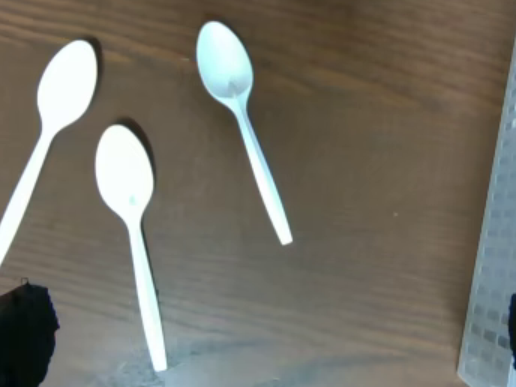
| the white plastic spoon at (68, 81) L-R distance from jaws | Left by 149 millimetres |
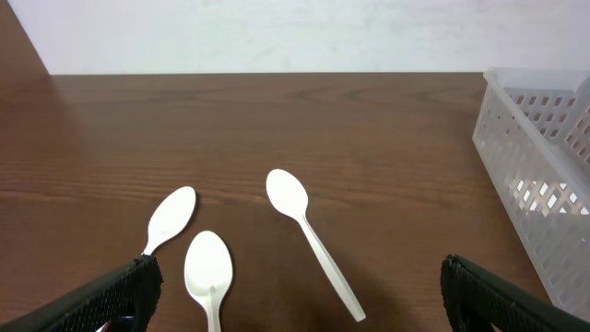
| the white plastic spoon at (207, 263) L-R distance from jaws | Left by 73 millimetres |
